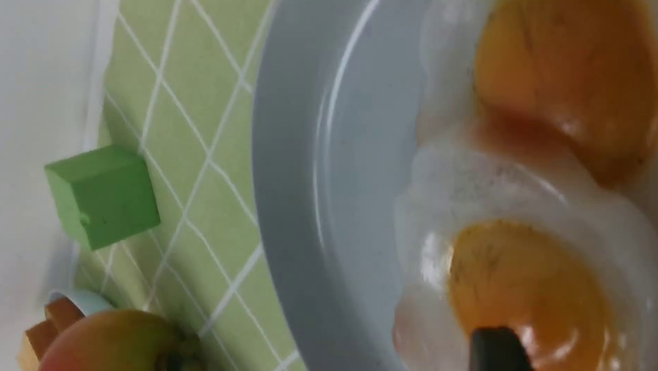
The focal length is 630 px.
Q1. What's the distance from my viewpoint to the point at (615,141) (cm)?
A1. around 11.0 cm

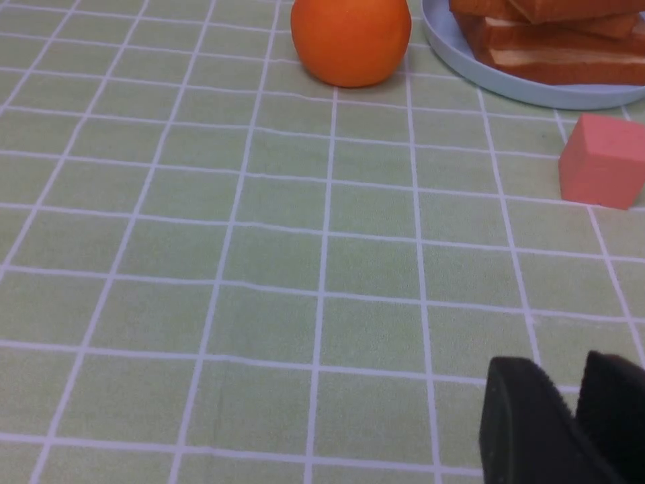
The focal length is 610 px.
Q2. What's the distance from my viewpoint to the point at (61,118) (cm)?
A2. around 34.7 cm

